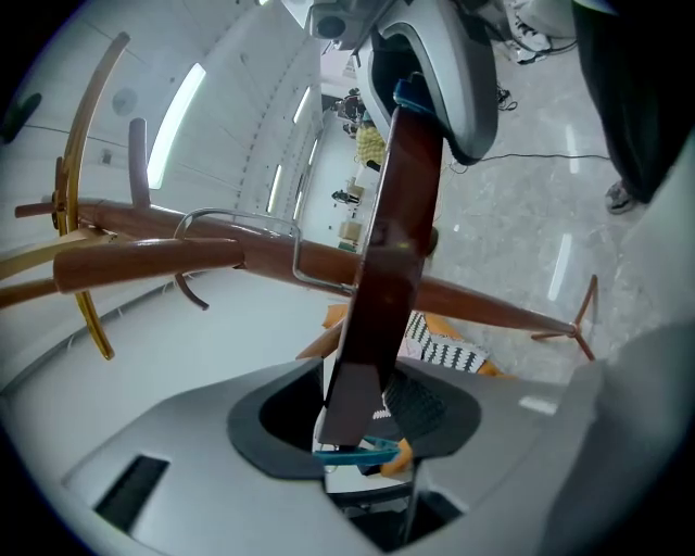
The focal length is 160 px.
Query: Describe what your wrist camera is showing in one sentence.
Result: A fisheye view shows a dark reddish-brown bar between the grey gripper parts, with a brown wooden stand that looks like a coat rack behind it, in a white room with a shiny pale floor.
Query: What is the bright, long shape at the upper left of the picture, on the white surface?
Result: It is a lit strip light on the ceiling.
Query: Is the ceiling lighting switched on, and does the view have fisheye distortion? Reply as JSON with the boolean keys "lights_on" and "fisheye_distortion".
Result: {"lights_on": true, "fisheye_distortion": true}
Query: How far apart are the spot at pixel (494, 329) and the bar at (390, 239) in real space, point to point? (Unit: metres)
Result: 1.069 m
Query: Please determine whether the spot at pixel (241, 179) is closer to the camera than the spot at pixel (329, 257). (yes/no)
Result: No
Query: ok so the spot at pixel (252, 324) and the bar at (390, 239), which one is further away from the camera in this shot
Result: The spot at pixel (252, 324)
